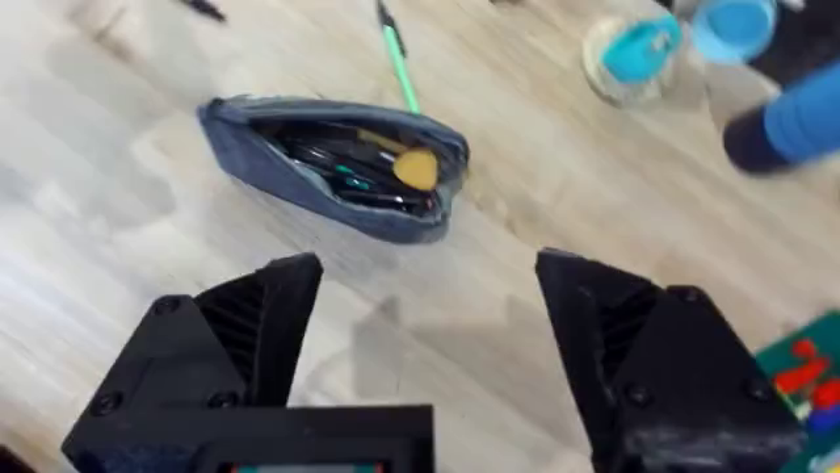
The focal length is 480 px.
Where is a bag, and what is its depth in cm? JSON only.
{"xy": [238, 118], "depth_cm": 37.3}
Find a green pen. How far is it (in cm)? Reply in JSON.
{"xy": [395, 44], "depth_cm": 48.4}
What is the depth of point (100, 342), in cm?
42.4
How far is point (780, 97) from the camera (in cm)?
44.8
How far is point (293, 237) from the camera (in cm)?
45.3
